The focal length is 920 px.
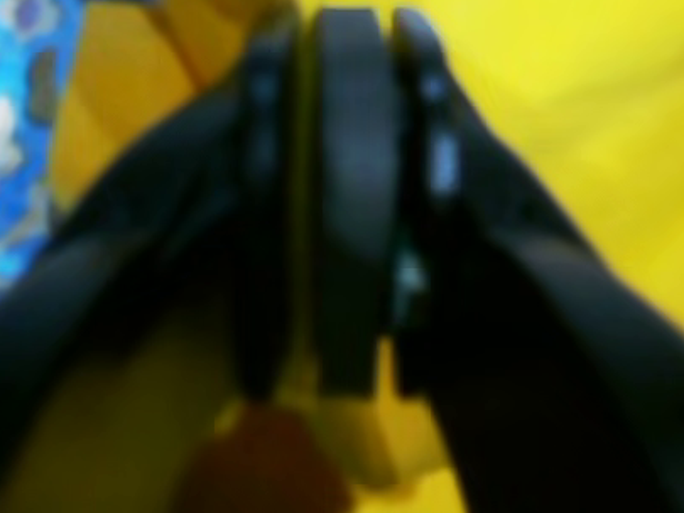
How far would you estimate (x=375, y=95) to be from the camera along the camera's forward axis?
0.098m

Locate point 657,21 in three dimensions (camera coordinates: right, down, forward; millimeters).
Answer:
(62, -46, 175)

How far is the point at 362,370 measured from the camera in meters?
0.101

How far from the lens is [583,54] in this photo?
17.4 cm

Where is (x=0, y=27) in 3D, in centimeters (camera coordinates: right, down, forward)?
(-6.7, -4.5, 17.7)

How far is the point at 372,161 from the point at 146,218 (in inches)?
0.93

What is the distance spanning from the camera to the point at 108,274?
7.9cm

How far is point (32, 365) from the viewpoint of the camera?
6.9 cm

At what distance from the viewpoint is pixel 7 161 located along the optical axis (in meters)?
0.177

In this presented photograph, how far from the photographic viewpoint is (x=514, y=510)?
8.6 cm

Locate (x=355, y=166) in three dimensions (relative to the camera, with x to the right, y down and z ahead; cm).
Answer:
(0.1, -1.0, 9.4)

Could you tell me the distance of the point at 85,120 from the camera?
17.7 centimetres

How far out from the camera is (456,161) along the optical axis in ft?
0.303

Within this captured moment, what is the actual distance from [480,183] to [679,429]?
0.034 meters
